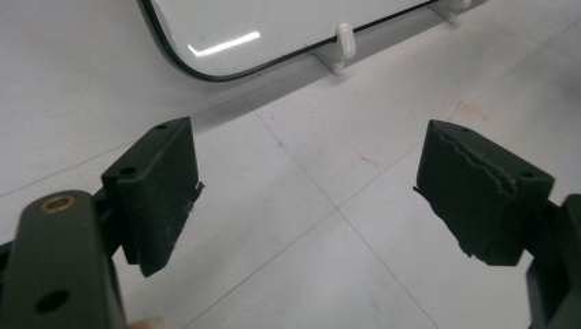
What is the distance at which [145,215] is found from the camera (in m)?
0.068

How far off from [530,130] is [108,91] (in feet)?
1.012

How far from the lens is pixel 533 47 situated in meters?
0.312

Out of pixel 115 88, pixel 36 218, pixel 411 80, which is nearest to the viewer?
pixel 36 218

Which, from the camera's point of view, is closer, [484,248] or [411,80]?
[484,248]

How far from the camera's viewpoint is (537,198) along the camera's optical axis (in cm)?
6.7

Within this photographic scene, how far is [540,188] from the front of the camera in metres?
0.066

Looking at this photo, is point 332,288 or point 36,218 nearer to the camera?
point 36,218

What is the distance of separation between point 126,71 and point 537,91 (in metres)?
0.341

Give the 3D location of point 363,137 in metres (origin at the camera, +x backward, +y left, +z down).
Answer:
(-0.194, -0.049, -0.017)

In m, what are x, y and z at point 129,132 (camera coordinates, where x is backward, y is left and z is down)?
(-0.158, 0.085, -0.017)

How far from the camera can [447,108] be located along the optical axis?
22.8 centimetres

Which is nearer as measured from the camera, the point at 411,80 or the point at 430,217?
the point at 430,217

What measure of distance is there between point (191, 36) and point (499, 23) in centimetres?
34.3

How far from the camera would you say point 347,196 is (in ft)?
0.552

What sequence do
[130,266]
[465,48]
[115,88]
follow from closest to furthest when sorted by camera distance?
[130,266] → [115,88] → [465,48]

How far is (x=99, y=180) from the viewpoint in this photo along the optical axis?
0.463ft

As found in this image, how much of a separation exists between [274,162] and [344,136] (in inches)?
2.04

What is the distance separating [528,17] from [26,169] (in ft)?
1.599

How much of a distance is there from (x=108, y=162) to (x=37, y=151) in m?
0.032

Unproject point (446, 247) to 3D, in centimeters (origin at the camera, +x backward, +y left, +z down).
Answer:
(-16.6, -8.8, 4.7)

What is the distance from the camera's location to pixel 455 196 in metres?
0.083

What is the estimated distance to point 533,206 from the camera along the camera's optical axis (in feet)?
0.224
